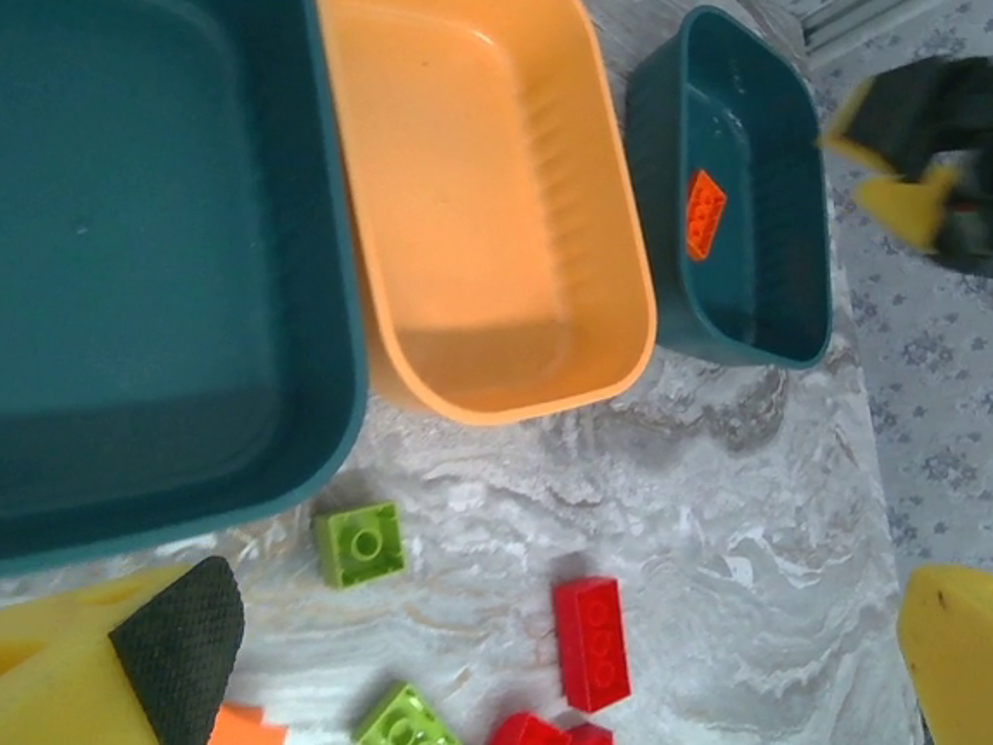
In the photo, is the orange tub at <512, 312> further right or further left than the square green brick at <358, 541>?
right
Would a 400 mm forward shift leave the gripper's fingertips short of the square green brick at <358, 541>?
no
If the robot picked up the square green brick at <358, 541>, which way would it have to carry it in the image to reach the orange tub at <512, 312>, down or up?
up
